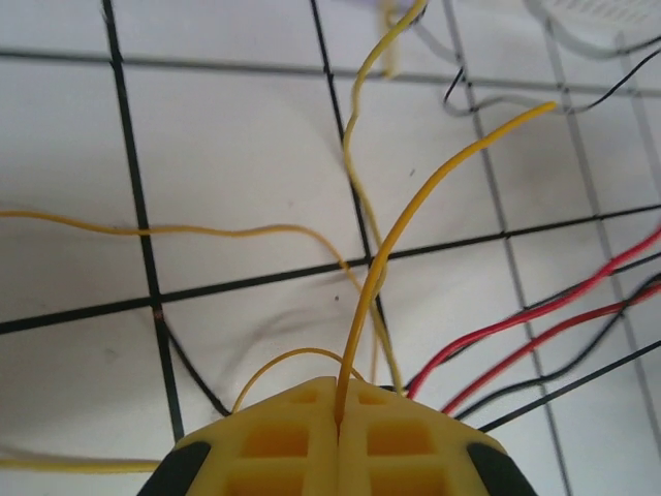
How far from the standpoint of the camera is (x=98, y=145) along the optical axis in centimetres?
15.9

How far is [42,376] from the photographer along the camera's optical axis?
139mm

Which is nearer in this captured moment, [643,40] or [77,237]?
[77,237]

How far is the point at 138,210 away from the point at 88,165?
0.081ft

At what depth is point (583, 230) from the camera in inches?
11.19

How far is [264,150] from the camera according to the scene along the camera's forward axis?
0.622ft

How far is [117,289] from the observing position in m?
0.154

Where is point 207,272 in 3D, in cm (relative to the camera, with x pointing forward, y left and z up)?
(16.9, 5.0, -0.9)

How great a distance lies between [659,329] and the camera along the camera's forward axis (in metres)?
0.305

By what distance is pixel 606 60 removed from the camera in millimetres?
337

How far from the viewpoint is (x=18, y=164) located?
0.147 m

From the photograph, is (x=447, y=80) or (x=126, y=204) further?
(x=447, y=80)

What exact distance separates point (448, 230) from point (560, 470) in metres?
0.155

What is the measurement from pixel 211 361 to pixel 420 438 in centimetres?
11.3

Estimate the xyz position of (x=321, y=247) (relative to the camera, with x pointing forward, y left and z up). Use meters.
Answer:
(0.194, 0.003, 0.001)

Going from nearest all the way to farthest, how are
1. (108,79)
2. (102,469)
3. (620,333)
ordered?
1. (102,469)
2. (108,79)
3. (620,333)

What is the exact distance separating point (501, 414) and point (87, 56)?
10.37 inches
